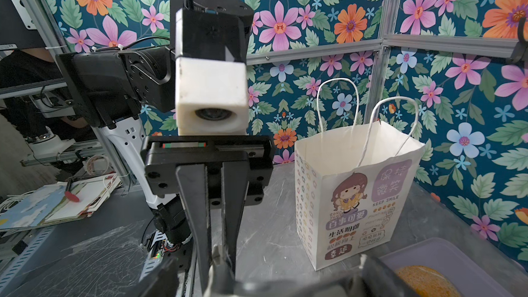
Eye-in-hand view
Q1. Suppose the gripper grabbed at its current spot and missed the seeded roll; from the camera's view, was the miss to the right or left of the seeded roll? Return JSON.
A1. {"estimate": "left"}

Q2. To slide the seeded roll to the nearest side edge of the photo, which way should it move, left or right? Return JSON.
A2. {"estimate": "right"}

